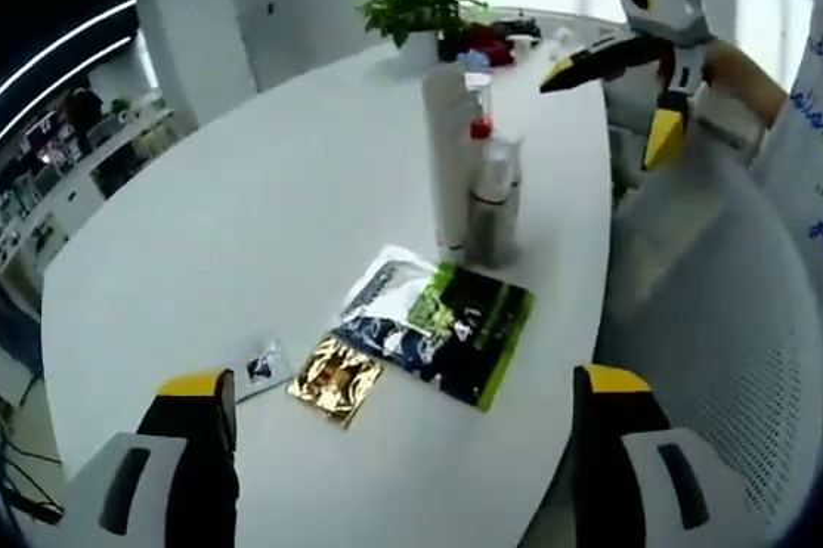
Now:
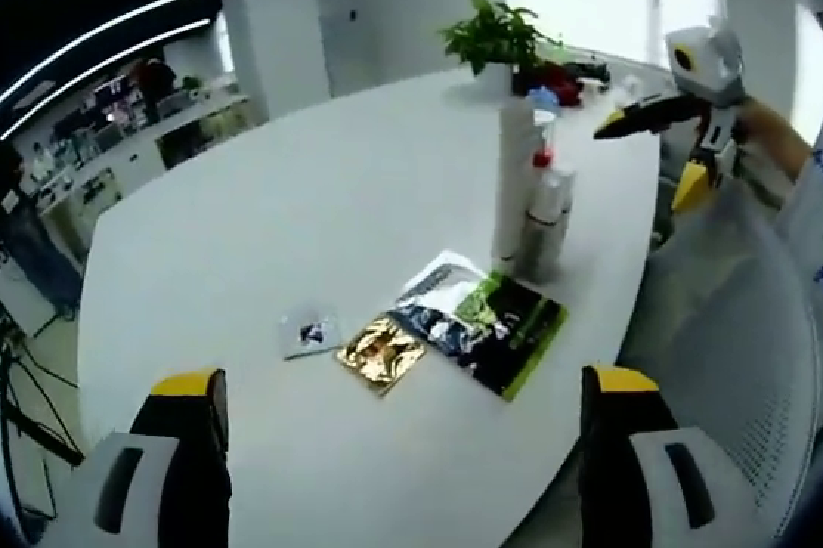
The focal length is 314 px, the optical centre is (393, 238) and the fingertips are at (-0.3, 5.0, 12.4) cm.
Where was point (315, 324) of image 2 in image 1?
[261, 357]
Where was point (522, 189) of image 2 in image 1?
[462, 167]
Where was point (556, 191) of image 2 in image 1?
[502, 164]
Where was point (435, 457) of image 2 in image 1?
[415, 485]
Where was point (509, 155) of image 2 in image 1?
[440, 127]
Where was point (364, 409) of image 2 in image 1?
[328, 445]
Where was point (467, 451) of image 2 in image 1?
[449, 473]
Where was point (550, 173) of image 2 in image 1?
[491, 144]
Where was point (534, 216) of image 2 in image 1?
[480, 196]
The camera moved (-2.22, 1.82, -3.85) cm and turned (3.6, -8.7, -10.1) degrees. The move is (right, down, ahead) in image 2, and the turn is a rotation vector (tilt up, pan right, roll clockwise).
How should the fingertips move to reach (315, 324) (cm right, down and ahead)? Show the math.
Match in image 1: (261, 357)
Lens distortion: too large to triangulate
Depth: about 30.5 cm
Right of the camera: about -7.9 cm
Down from the camera: about 8.7 cm
From the fingertips = (right, down, depth) - fingertips = (-7.9, 8.7, 30.5) - (-0.3, 5.0, 12.4) = (-7.6, 3.7, 18.1) cm
Between the fingers? no
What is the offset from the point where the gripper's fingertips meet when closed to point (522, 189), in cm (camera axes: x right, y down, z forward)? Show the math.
Match in image 1: (462, 167)
Lens distortion: too large to triangulate
Depth: about 25.7 cm
Right of the camera: about 11.3 cm
Down from the camera: about -4.3 cm
From the fingertips = (right, down, depth) - fingertips = (11.3, -4.3, 25.7) - (-0.3, 5.0, 12.4) = (11.6, -9.3, 13.3) cm
Between the fingers? no
